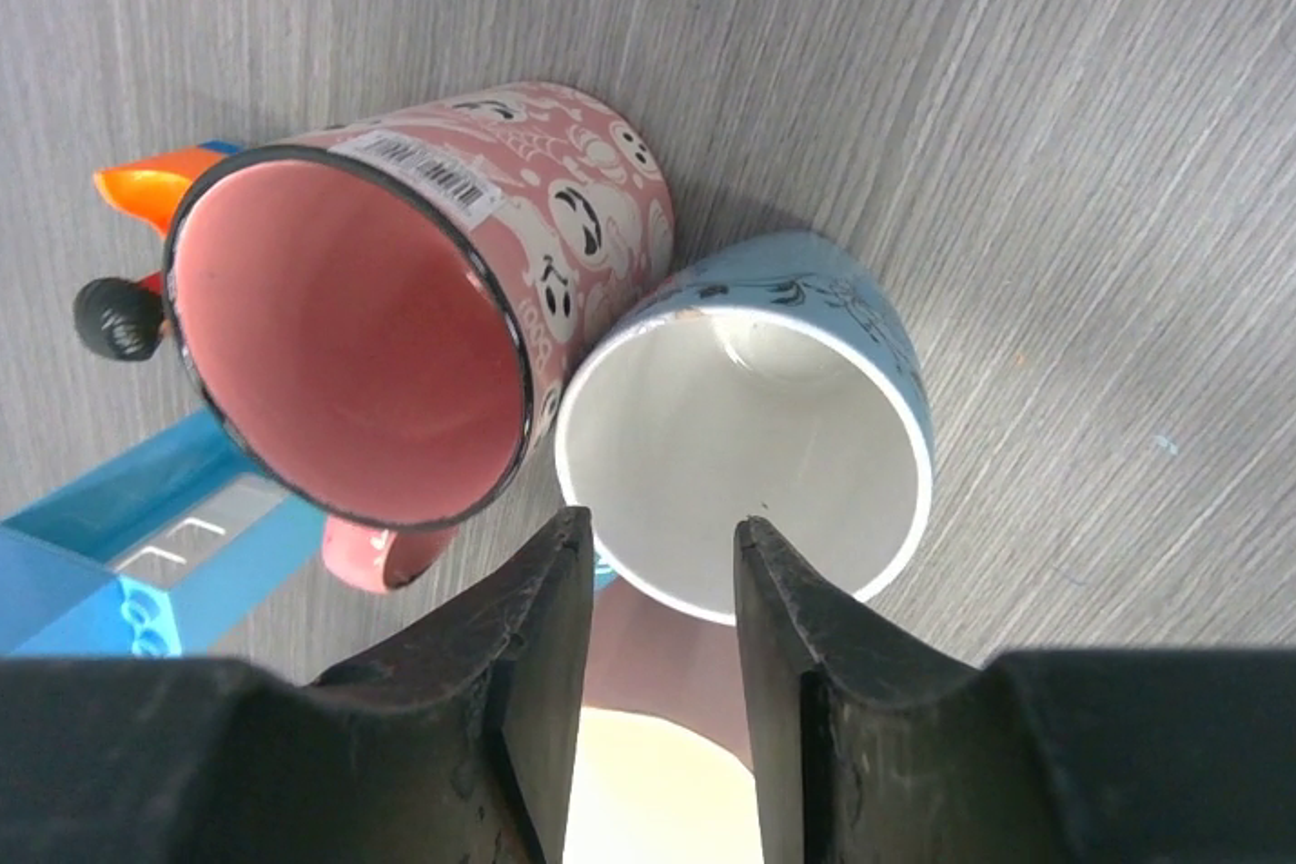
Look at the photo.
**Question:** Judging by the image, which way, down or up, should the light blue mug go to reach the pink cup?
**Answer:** up

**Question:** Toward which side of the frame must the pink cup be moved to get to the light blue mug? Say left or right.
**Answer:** right

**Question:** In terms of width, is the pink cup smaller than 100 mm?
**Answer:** Yes

